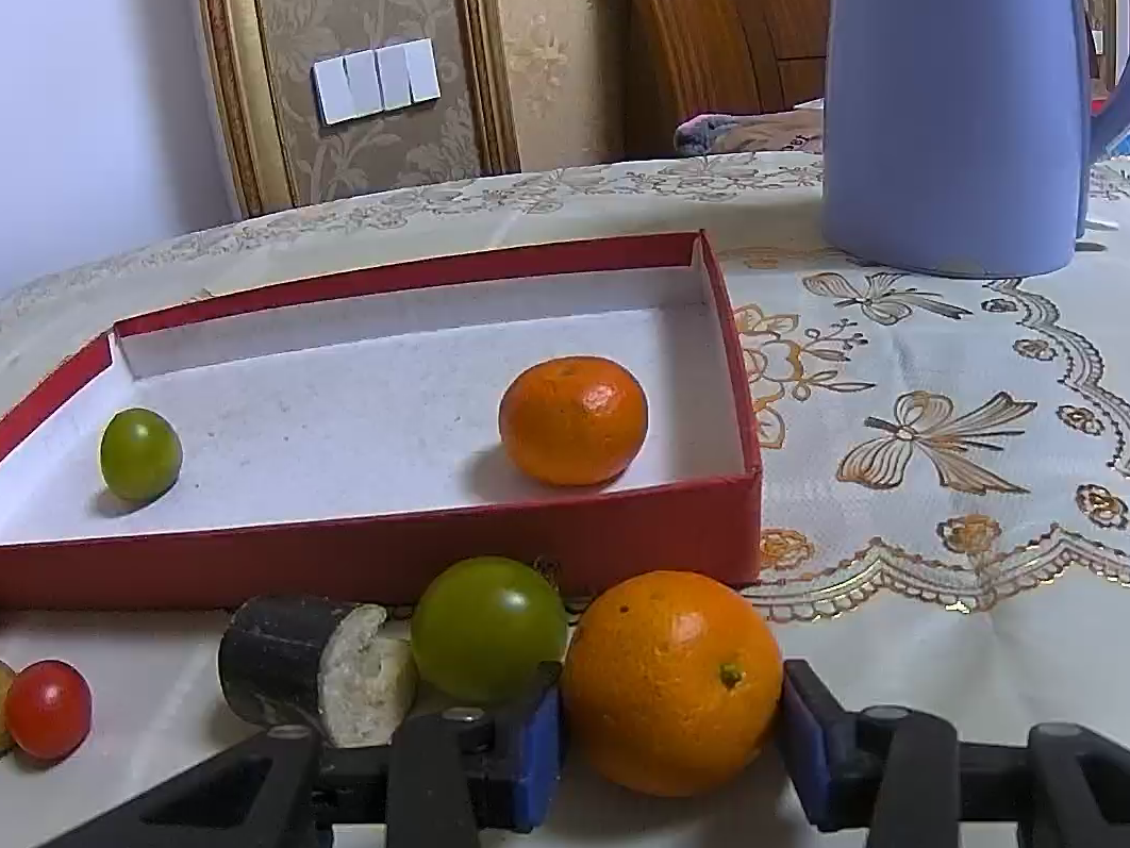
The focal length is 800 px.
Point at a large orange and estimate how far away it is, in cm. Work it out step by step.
Location: (671, 668)
Endpoints: (639, 791), (701, 575)
Size in the image = √((701 − 639)² + (791 − 575)²) = 225 px
Physical size ≈ 3.7 cm
Depth = focal length × physical size / size in the image = 800 × 3.7 / 225 = 13.2 cm
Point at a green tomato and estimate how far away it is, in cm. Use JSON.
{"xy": [488, 620], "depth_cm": 15.9}
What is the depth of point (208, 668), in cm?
18.7
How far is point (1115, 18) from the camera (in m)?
2.22
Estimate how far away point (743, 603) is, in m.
0.13
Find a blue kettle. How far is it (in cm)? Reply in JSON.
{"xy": [961, 140], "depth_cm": 34.3}
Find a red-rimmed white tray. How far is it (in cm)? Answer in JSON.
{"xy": [329, 409], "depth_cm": 30.0}
